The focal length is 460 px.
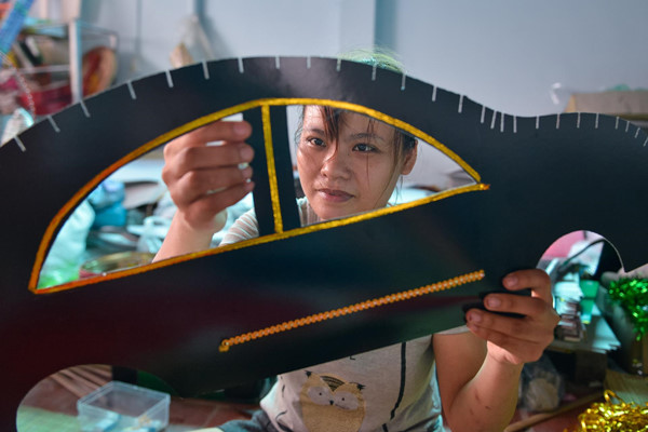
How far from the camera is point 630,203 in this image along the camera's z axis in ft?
1.71

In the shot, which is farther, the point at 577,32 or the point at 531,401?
the point at 577,32

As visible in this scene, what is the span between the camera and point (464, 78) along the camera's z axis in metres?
2.54

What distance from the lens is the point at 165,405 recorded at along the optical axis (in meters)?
1.56

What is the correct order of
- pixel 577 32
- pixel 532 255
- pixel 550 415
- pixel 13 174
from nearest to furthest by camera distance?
pixel 13 174
pixel 532 255
pixel 550 415
pixel 577 32

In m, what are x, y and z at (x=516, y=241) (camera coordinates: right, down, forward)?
(0.22, 0.03, 0.51)

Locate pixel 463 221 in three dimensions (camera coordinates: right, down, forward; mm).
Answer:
(152, 6, 494)

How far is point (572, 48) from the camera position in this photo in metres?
2.39

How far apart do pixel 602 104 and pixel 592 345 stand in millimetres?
942

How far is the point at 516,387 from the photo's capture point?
70 centimetres

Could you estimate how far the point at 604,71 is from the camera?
7.80 ft

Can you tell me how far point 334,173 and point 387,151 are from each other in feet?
0.22

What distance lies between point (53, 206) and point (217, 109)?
17 centimetres

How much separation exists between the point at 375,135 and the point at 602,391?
4.36 ft

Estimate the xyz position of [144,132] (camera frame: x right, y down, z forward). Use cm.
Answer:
(-16, -7, 41)

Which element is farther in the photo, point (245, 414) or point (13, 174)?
point (245, 414)

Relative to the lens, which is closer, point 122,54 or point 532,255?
point 532,255

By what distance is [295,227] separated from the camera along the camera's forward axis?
0.46 meters

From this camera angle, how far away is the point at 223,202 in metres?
0.45

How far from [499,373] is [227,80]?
1.87 feet

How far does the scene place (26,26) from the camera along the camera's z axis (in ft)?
8.82

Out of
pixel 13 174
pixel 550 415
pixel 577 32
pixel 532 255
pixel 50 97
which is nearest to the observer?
pixel 13 174

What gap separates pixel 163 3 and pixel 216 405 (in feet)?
8.92
